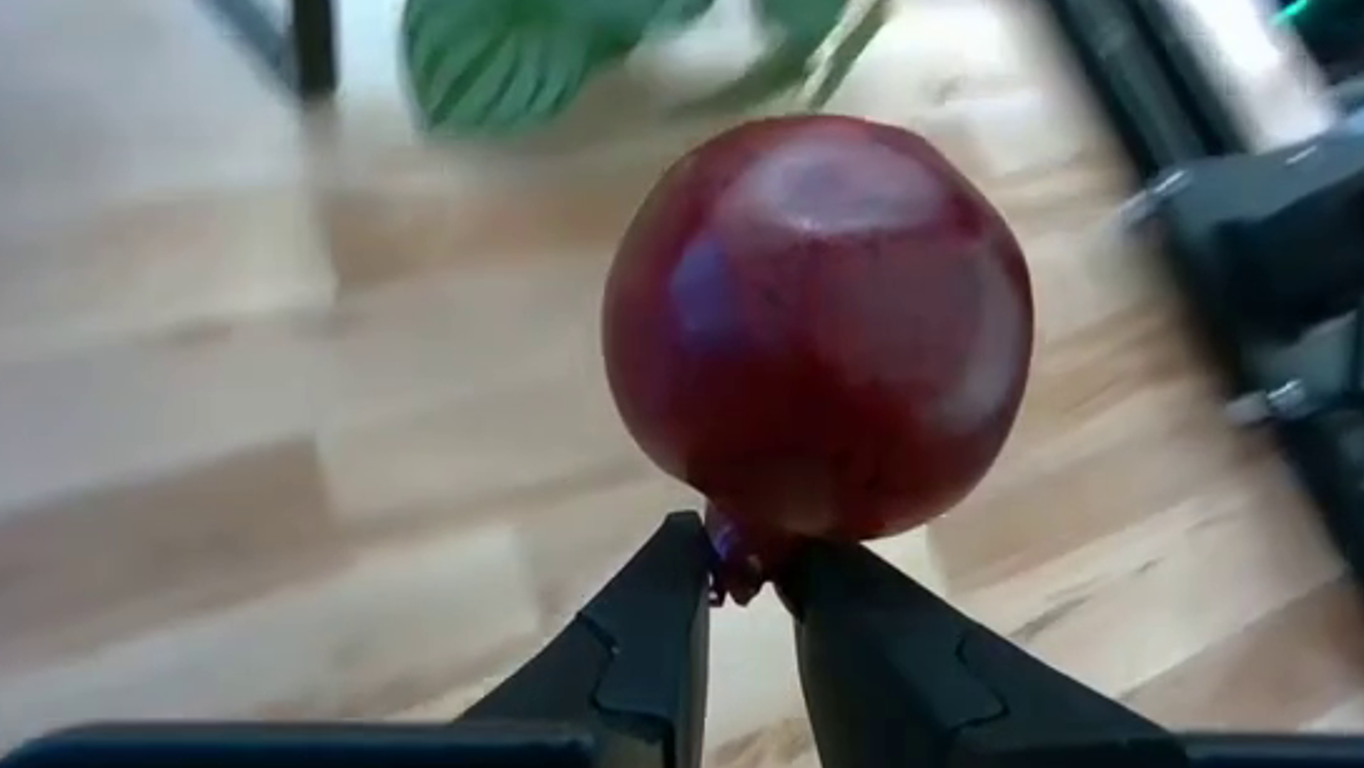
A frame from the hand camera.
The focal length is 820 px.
To wedge a folded napkin into the gap between the fruit at pixel (818, 294) and the leafy plant at pixel (522, 21), which side of the fruit at pixel (818, 294) should it go against, from the camera's view: left or right? left
Using a depth slice that isolates whichever of the leafy plant at pixel (522, 21) and the fruit at pixel (818, 294) is nearer, would the slice exclude the fruit at pixel (818, 294)? no
If the fruit at pixel (818, 294) were nudged slightly to the right from the camera's view, would the fruit at pixel (818, 294) and the leafy plant at pixel (522, 21) end up further apart or closer together? further apart
To get the leafy plant at pixel (522, 21) sharp after focusing on the fruit at pixel (818, 294), would the focus have to move closer in? no
